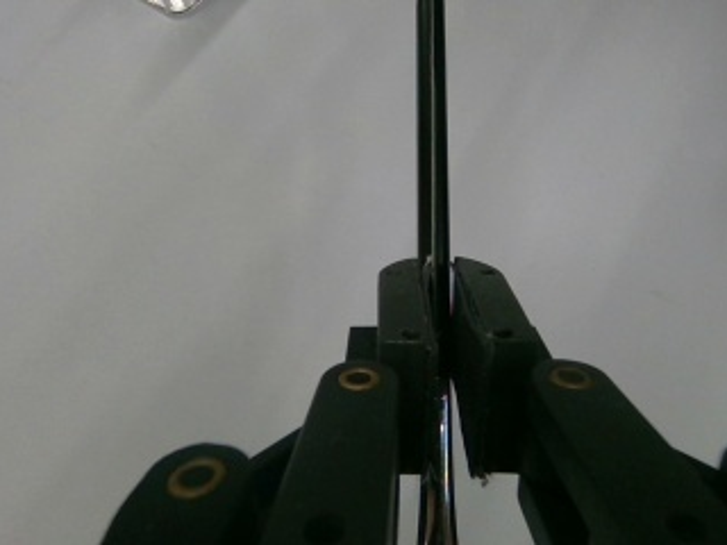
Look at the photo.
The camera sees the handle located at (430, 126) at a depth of 10.3 cm.
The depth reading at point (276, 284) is 19.0 cm.
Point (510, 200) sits 19.7 cm from the camera.
